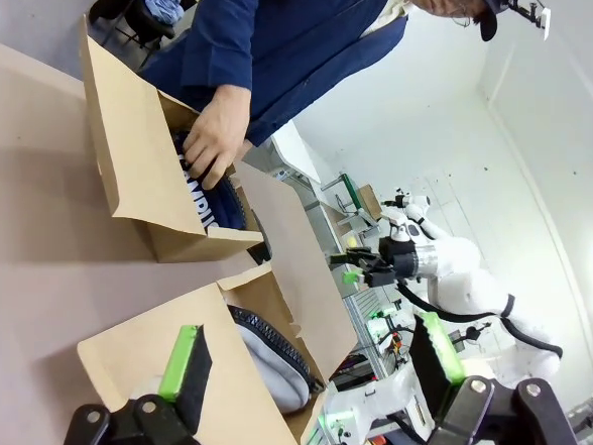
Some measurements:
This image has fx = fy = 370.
The depth of the surface at (516, 50) is 2534 mm.
A straight line from the surface at (467, 190) to the surface at (292, 256) would be 2743 mm long.
In camera coordinates, the surface at (442, 63) has a depth of 2750 mm.
The distance from the camera to the surface at (204, 238) is 446 mm.
The surface at (14, 97) lies at roughly 320 mm from the camera.
Of the surface at (358, 45) and the surface at (292, 256), the one in front from the camera's view is the surface at (358, 45).
The estimated depth of the surface at (467, 190) from the camera is 3153 mm.
